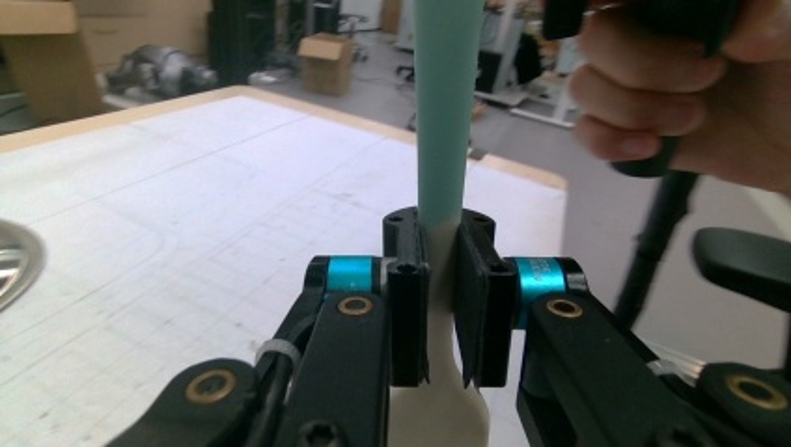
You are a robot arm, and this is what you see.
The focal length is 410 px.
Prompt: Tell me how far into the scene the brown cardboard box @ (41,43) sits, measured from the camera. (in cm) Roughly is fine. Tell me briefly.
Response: Around 170 cm.

